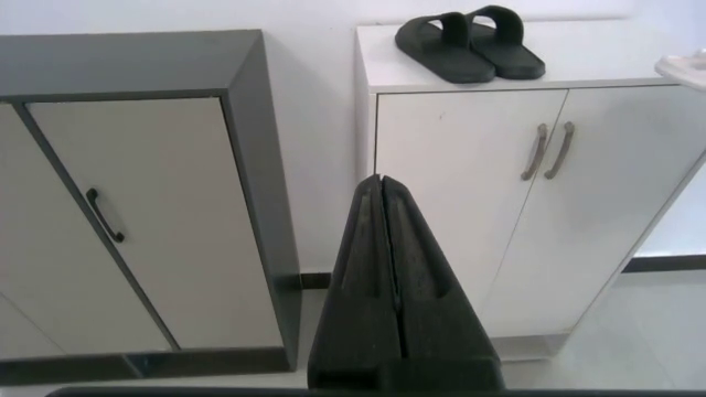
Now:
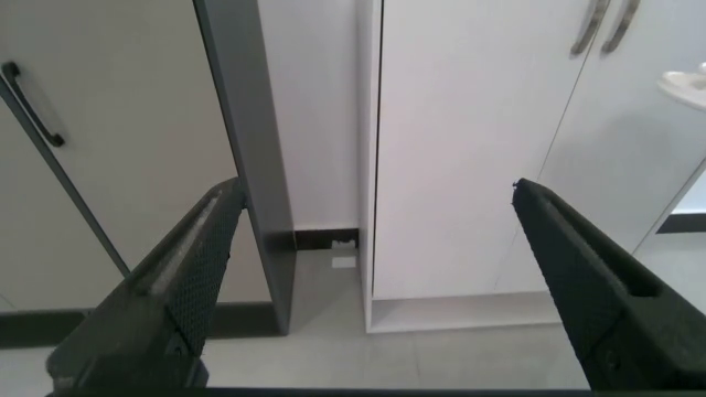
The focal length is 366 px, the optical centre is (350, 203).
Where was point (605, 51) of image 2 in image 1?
[547, 177]
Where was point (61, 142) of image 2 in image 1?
[122, 238]
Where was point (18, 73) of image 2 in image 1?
[96, 195]
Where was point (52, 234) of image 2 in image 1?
[105, 299]
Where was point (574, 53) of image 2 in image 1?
[523, 179]
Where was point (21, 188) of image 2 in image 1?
[86, 268]
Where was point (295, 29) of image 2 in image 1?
[303, 121]
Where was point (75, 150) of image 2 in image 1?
[132, 243]
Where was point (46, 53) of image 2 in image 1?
[120, 184]
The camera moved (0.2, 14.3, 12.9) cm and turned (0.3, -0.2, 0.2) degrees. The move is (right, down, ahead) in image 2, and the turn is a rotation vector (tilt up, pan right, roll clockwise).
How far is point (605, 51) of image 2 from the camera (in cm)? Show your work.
Same point in image 1: (547, 177)
Lens distortion: small
Without the rotation = (547, 177) rotated by (-0.3, 0.2, -0.2) degrees = (548, 178)
Parallax in y = 178 − 51 = 127 px
Pixels from centre = 178 − 203 = -25 px
Depth = (focal length × move down − pixels from centre × move ahead) ÷ parallax = (366 × 14.3 − (-25) × 12.9) ÷ 127 = (5233.8 − (-322.5)) ÷ 127 = 5556.3 ÷ 127 = 43.8 cm
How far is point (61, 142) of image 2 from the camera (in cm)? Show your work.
Same point in image 1: (122, 238)
Lens distortion: small
Without the rotation = (122, 238) rotated by (-0.3, 0.2, -0.2) degrees = (124, 241)
Parallax in y = 241 − 142 = 99 px
Pixels from centre = 241 − 203 = 38 px
Depth = (focal length × move down − pixels from centre × move ahead) ÷ parallax = (366 × 14.3 − 38 × 12.9) ÷ 99 = (5233.8 − 490.2) ÷ 99 = 4743.6 ÷ 99 = 47.9 cm
